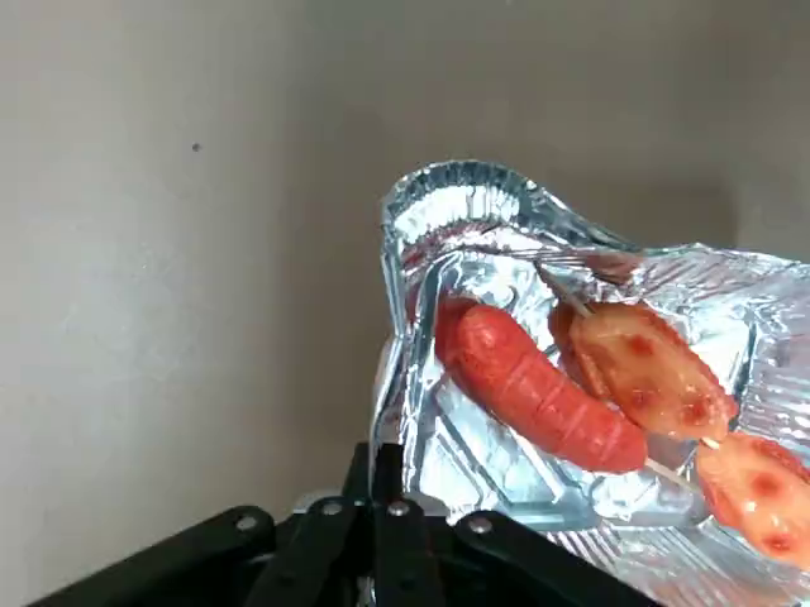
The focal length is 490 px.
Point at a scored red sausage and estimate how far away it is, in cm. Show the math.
Pixel: (546, 400)
Opposite edges: (438, 311), (624, 472)
Size in pixels = √((624 - 438)² + (472 - 311)²) = 246 px
Real size ≈ 9.6 cm
Distance from the camera = focal length × real size / size in pixels = 490 × 9.6 / 246 = 19.1 cm
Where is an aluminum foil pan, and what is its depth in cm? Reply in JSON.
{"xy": [467, 201], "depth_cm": 15.9}
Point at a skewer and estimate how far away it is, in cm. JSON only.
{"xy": [667, 476], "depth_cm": 21.8}
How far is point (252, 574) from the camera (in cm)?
9.6
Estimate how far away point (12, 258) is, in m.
0.21
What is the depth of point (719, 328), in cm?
20.7
